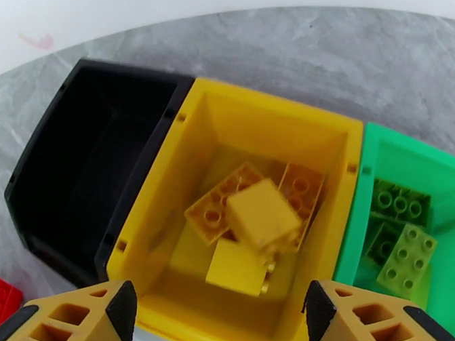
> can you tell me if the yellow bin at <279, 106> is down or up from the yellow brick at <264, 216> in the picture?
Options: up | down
up
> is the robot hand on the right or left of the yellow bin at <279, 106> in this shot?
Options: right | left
left
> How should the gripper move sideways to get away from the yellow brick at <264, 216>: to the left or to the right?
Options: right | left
left
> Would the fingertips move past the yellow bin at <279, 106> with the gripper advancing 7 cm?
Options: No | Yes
No
